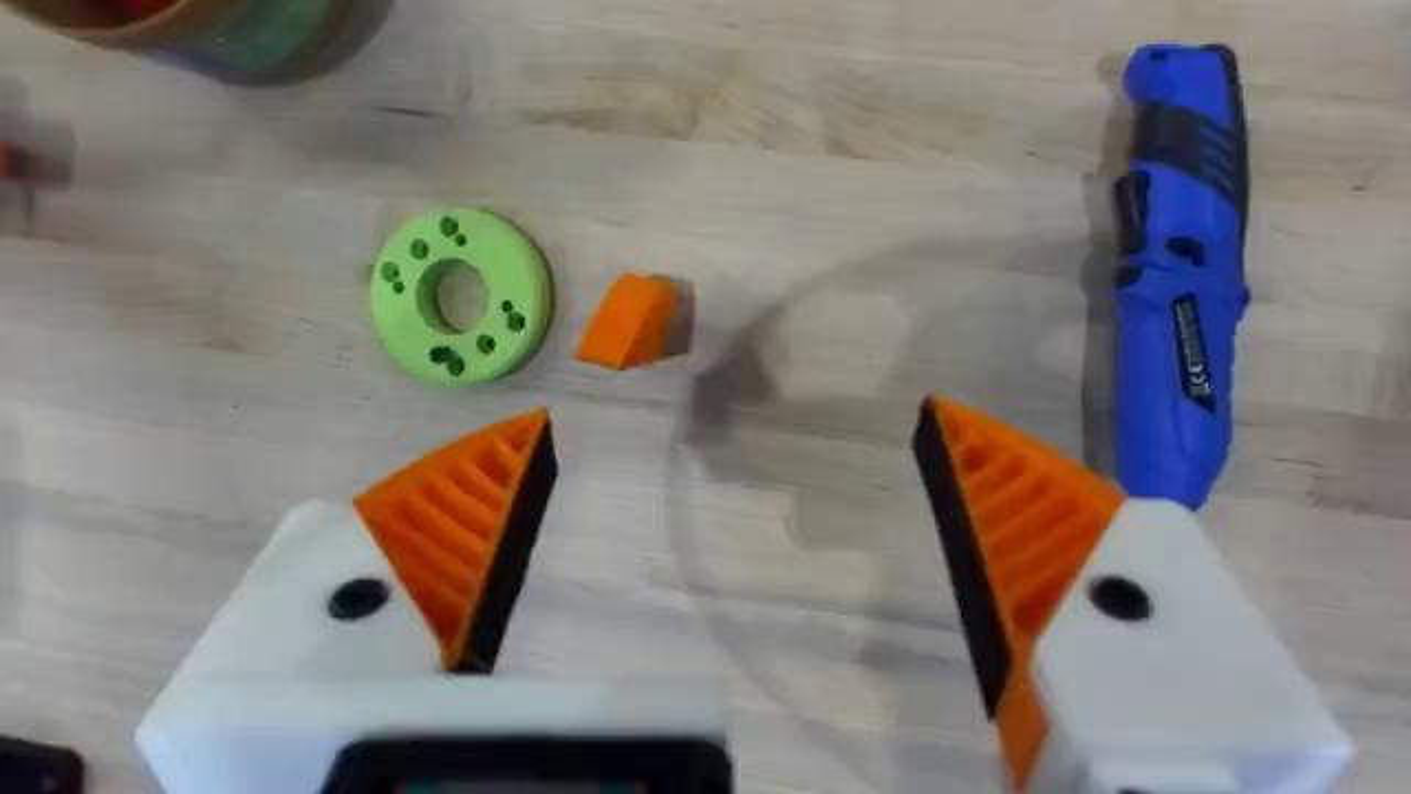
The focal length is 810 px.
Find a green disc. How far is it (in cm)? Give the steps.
Position in the image: (457, 239)
Opposite edges: (371, 297), (550, 297)
Apparent size = 550 - 371 = 179 px
True size: about 9.1 cm
Distance = focal length * true size / apparent size = 810 * 9.1 / 179 = 41.2 cm
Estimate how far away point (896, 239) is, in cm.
39.5
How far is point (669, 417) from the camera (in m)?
0.41
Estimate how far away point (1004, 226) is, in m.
0.39
